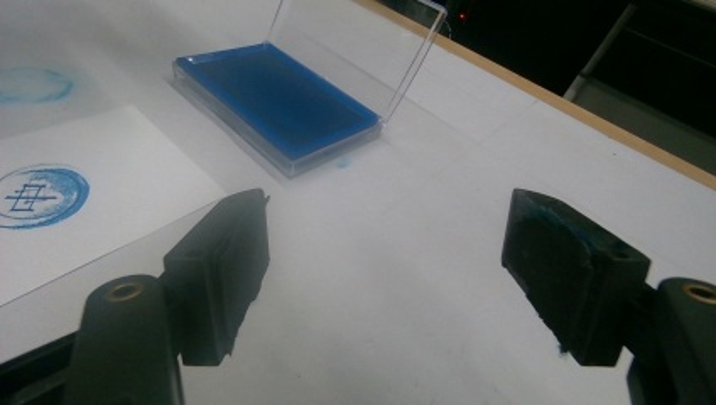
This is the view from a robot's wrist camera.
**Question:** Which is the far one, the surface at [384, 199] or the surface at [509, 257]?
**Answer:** surface at [384, 199]

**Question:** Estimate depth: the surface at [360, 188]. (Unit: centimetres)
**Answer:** 23.2

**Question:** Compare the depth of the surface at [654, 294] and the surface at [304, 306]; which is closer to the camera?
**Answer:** surface at [654, 294]

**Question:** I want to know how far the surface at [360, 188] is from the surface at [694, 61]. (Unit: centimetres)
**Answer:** 159.5

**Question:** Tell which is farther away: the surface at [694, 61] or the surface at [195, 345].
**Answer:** surface at [694, 61]

